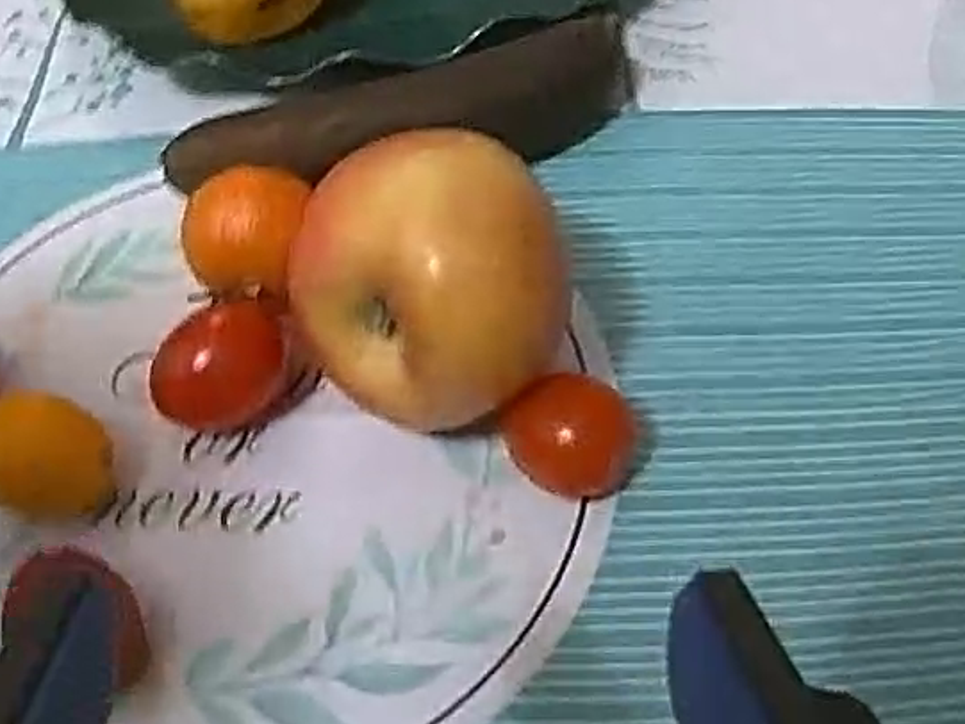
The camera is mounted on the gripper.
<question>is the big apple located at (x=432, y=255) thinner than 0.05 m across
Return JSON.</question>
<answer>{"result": false}</answer>
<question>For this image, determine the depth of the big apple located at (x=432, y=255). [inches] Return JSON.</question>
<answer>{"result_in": 8.6}</answer>
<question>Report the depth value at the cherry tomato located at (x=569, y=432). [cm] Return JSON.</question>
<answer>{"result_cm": 23.4}</answer>
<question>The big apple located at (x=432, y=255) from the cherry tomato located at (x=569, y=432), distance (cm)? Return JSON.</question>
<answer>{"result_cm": 5.1}</answer>
